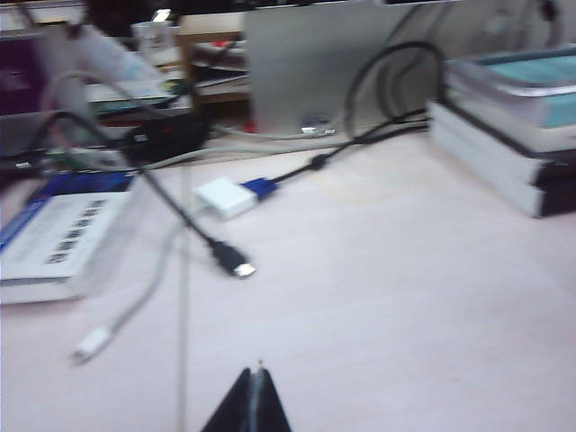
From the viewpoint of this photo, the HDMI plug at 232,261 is thirty-three centimetres away.
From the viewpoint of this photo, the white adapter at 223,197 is forty-one centimetres away.
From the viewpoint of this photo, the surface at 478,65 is forty-six centimetres away.
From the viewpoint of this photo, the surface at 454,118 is forty-nine centimetres away.
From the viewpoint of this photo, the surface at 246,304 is thirty-one centimetres away.
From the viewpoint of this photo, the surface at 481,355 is twenty-six centimetres away.
